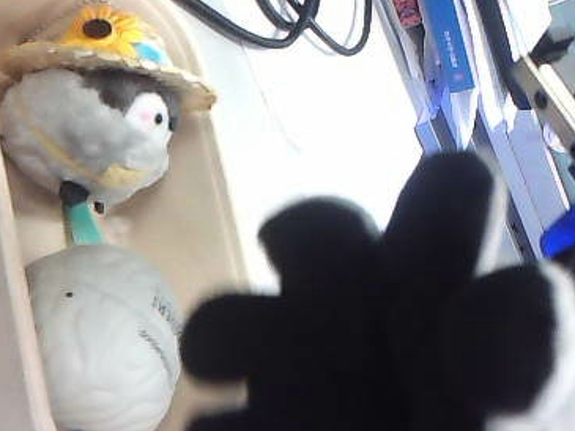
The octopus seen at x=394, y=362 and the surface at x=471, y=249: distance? 20 mm.
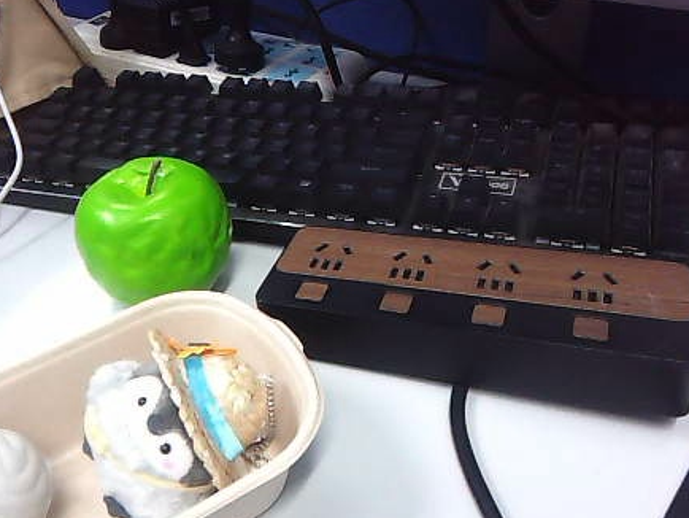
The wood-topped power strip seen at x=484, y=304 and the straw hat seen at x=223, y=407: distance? 133 mm.
